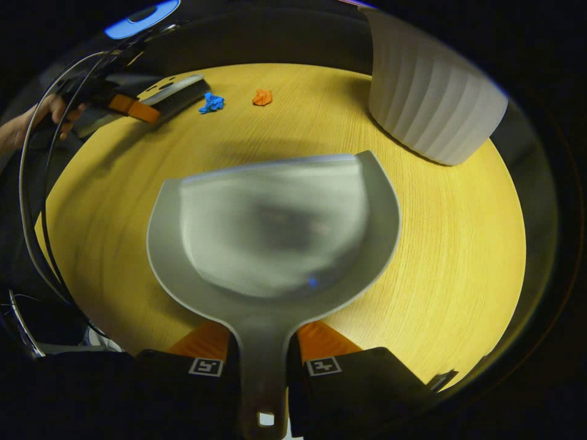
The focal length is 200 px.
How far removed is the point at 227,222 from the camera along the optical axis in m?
0.176

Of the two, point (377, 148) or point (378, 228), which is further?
point (377, 148)

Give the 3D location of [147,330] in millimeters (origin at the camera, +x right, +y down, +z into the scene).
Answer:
(-151, 138, 133)

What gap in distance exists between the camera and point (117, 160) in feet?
0.751

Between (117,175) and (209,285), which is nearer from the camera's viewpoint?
(209,285)

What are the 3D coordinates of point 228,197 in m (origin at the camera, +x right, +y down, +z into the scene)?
(-0.063, -0.026, 0.184)

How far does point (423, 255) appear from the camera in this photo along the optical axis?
0.167 m

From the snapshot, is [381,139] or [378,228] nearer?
[378,228]

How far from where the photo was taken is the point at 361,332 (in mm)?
140

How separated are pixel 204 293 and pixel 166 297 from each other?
61mm

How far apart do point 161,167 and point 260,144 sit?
14.2cm

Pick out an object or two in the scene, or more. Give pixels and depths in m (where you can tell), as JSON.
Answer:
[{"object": "dustpan", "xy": [273, 232], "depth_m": 0.173}, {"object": "ribbed white garbage bin", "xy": [432, 98]}]

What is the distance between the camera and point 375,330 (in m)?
0.141

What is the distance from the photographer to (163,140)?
0.238m

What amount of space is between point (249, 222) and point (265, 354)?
0.414 ft

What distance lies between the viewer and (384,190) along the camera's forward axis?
154 millimetres

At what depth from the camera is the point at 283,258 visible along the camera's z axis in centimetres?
16.4

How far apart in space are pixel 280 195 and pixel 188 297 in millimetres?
129
